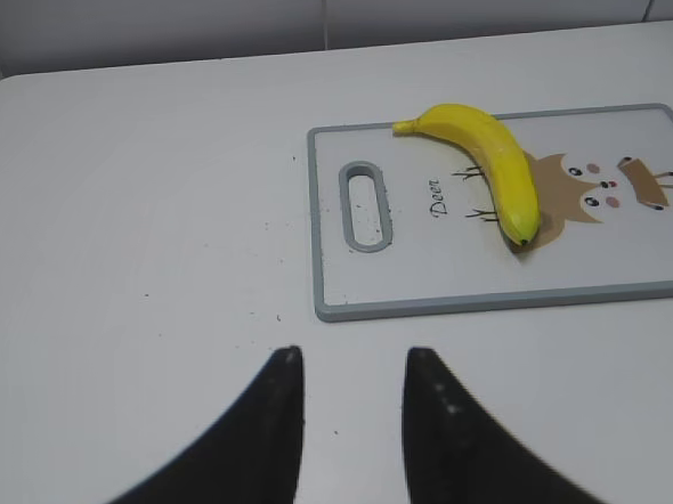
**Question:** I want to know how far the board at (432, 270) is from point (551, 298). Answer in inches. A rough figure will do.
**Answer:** 3

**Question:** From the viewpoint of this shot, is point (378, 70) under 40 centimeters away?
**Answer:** nope

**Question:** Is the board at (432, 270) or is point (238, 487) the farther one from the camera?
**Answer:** board at (432, 270)

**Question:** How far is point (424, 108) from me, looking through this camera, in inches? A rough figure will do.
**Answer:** 23

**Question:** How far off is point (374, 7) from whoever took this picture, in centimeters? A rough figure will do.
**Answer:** 65

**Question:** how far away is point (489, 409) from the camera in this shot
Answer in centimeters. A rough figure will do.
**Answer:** 36

